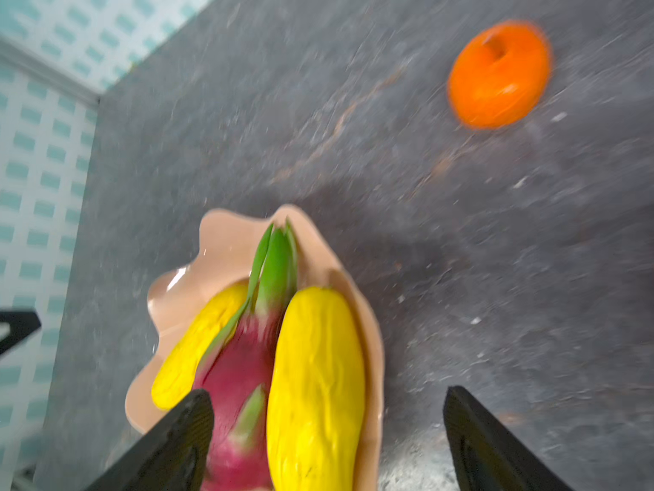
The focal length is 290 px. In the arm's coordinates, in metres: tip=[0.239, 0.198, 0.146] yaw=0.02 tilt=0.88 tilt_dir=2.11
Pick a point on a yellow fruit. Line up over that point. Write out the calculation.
Yellow fruit: at (317, 384)
Spot straight below the gripper: (424, 363)
Offset right in the image ≈ -0.036 m
Offset up in the image ≈ -0.003 m
Image right, in the arm's axes = (cos(yaw), sin(yaw)) = (cos(0.02), sin(0.02)) = (1.000, 0.020)
Image up, in the arm's axes = (-sin(yaw), cos(yaw)) = (-0.020, 1.000)
Move = offset right · image right + offset up · image up = -0.036 · (1.000, 0.020) + (-0.003) · (-0.020, 1.000) = (-0.036, -0.004) m
Goal = tip + move = (0.239, 0.198) + (-0.036, -0.004) = (0.203, 0.194) m
Distance to move = √((-0.036)² + (-0.004)²) = 0.036 m
Already lined up (within 0.02 m)? 0.036 ≥ 0.02, so no
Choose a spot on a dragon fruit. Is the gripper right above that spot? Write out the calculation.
Dragon fruit: at (235, 368)
Spot straight below the gripper: (424, 363)
Offset right in the image ≈ -0.104 m
Offset up in the image ≈ 0.000 m
Image right, in the arm's axes = (cos(yaw), sin(yaw)) = (cos(0.02), sin(0.02)) = (1.000, 0.020)
Image up, in the arm's axes = (-sin(yaw), cos(yaw)) = (-0.020, 1.000)
Move = offset right · image right + offset up · image up = -0.104 · (1.000, 0.020) + 0.000 · (-0.020, 1.000) = (-0.104, -0.002) m
Goal = tip + move = (0.239, 0.198) + (-0.104, -0.002) = (0.135, 0.196) m
Distance to move = √((-0.104)² + (-0.002)²) = 0.104 m
Lined up (within 0.02 m)? 0.104 ≥ 0.02, so no
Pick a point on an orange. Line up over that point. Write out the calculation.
Orange: at (502, 70)
Spot straight below the gripper: (424, 363)
Offset right in the image ≈ 0.074 m
Offset up in the image ≈ 0.173 m
Image right, in the arm's axes = (cos(yaw), sin(yaw)) = (cos(0.02), sin(0.02)) = (1.000, 0.020)
Image up, in the arm's axes = (-sin(yaw), cos(yaw)) = (-0.020, 1.000)
Move = offset right · image right + offset up · image up = 0.074 · (1.000, 0.020) + 0.173 · (-0.020, 1.000) = (0.071, 0.174) m
Goal = tip + move = (0.239, 0.198) + (0.071, 0.174) = (0.310, 0.372) m
Distance to move = √(0.071² + 0.174²) = 0.188 m
Already lined up (within 0.02 m)? 0.188 ≥ 0.02, so no
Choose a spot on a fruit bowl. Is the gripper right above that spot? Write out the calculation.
Fruit bowl: at (184, 288)
Spot straight below the gripper: (424, 363)
Offset right in the image ≈ -0.221 m
Offset up in the image ≈ 0.061 m
Image right, in the arm's axes = (cos(yaw), sin(yaw)) = (cos(0.02), sin(0.02)) = (1.000, 0.020)
Image up, in the arm's axes = (-sin(yaw), cos(yaw)) = (-0.020, 1.000)
Move = offset right · image right + offset up · image up = -0.221 · (1.000, 0.020) + 0.061 · (-0.020, 1.000) = (-0.222, 0.057) m
Goal = tip + move = (0.239, 0.198) + (-0.222, 0.057) = (0.017, 0.255) m
Distance to move = √((-0.222)² + 0.057²) = 0.229 m
Lined up (within 0.02 m)? 0.229 ≥ 0.02, so no
